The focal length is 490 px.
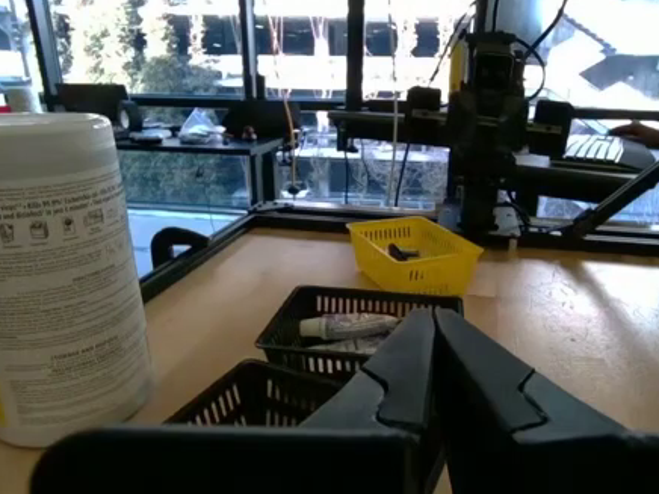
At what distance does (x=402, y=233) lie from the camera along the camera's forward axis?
26.11 inches

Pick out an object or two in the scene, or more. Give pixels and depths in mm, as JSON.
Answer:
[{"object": "white tube", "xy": [345, 327], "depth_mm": 442}]

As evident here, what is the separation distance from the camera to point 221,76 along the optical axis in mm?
3354

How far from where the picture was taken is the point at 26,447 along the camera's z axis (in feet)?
1.16

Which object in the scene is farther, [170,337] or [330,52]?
[330,52]

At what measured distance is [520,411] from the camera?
60mm

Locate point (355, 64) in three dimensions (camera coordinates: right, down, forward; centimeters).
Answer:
(7.1, -47.8, 127.6)

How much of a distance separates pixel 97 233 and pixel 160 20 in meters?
3.46

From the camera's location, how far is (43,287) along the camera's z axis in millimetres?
319

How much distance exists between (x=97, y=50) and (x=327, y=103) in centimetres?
161.1

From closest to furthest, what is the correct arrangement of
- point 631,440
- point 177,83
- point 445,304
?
1. point 631,440
2. point 445,304
3. point 177,83

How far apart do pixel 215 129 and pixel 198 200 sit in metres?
1.22

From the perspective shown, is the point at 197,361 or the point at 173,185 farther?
the point at 173,185

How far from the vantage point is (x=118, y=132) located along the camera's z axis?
2315 millimetres

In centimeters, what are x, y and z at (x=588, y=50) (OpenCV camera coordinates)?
(159.8, -121.5, 284.3)

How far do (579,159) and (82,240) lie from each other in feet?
3.02

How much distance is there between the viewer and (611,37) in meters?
2.78

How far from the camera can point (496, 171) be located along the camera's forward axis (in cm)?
68.2
